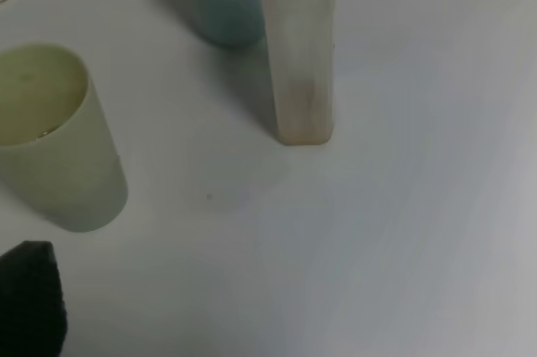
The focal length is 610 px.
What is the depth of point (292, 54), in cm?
34.4
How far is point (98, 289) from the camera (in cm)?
34.7
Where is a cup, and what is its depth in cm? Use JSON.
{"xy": [46, 143], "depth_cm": 29.1}
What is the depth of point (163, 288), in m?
0.35
